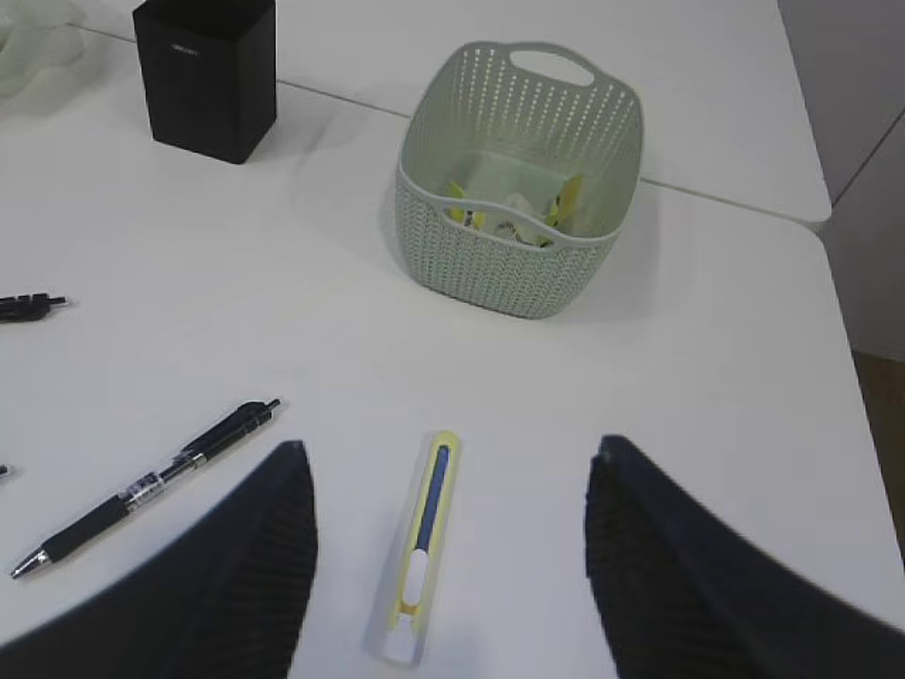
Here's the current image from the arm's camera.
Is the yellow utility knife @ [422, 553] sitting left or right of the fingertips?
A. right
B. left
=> B
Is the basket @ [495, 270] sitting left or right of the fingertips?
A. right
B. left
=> A
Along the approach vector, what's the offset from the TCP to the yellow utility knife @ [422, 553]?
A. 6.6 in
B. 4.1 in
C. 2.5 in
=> A
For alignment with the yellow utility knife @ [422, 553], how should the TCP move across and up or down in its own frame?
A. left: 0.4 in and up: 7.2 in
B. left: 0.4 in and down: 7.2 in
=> B
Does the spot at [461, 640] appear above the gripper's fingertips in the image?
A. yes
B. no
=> B
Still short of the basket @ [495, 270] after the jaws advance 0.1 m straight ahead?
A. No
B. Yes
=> B
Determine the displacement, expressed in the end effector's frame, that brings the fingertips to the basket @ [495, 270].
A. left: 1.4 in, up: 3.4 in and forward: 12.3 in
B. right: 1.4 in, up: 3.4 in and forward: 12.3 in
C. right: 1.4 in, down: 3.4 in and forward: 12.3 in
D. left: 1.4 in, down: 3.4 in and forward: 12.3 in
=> C
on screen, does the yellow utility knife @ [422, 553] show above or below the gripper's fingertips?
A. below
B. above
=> A
